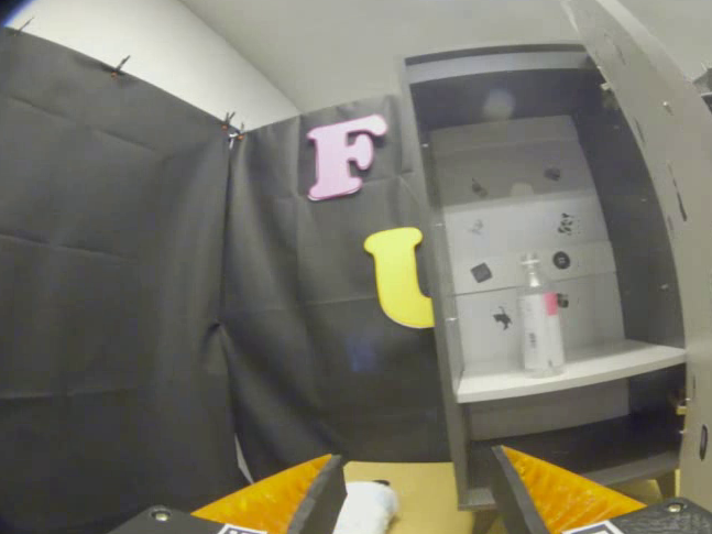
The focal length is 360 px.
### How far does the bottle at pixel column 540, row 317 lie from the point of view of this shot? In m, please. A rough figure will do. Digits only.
0.45

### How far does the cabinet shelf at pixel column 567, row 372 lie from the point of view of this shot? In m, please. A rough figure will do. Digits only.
0.43

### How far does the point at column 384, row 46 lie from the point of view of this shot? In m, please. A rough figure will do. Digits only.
2.22

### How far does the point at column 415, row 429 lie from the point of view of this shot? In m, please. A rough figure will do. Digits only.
0.88

